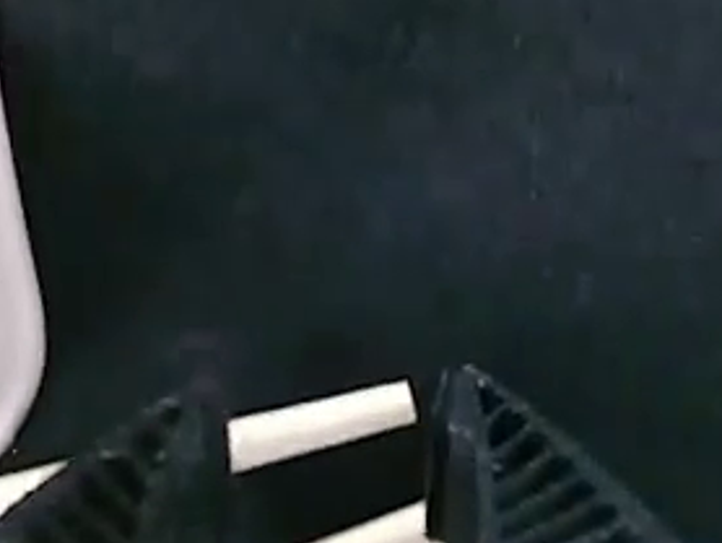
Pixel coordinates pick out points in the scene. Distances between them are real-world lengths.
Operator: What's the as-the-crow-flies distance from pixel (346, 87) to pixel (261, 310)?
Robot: About 3 cm.
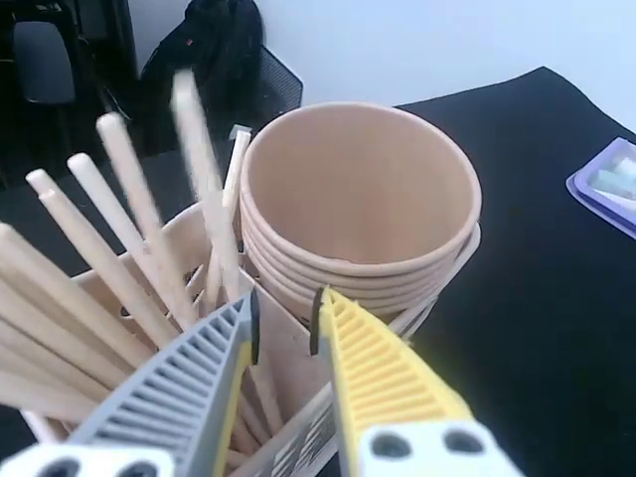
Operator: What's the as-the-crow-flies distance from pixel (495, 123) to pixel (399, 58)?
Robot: About 44 cm.
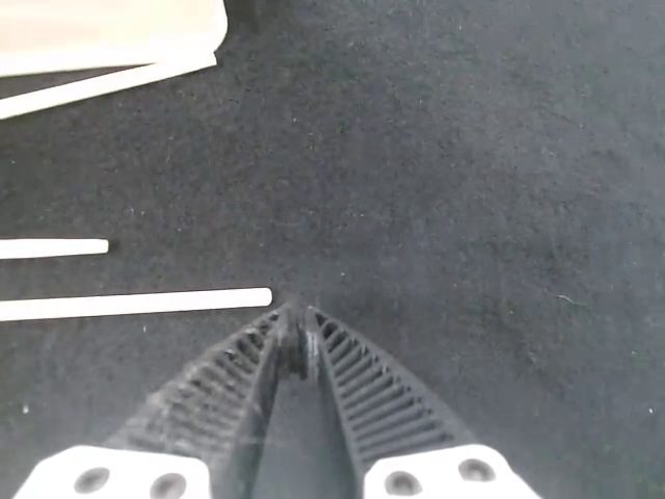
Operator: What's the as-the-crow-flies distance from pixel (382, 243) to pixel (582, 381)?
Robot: About 8 cm.
